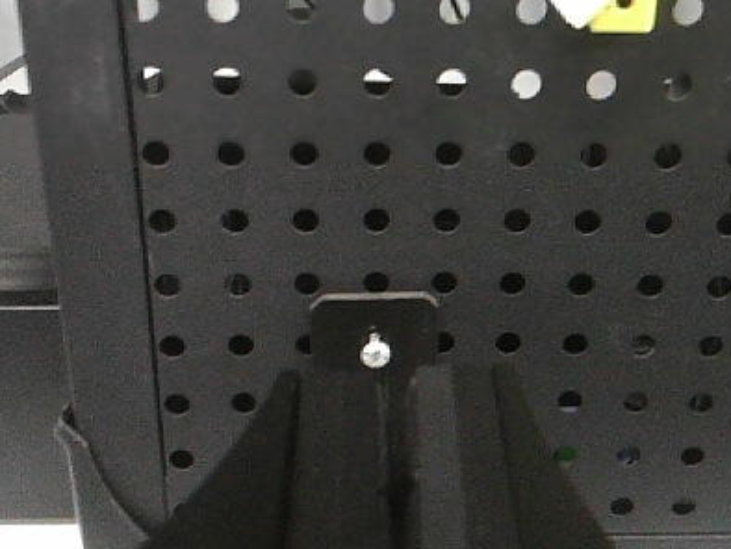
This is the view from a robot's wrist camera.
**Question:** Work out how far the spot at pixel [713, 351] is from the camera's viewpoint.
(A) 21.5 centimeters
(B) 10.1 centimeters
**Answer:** A

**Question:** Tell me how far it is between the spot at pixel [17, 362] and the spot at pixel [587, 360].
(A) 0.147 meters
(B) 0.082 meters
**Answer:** A

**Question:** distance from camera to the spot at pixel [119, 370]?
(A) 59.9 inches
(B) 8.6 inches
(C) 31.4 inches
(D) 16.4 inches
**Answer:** B

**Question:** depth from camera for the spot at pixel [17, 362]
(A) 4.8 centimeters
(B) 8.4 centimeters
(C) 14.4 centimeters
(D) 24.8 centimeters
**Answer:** D

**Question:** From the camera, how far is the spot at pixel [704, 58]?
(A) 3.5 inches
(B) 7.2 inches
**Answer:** B

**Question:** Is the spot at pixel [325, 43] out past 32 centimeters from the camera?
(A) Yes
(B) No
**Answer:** B

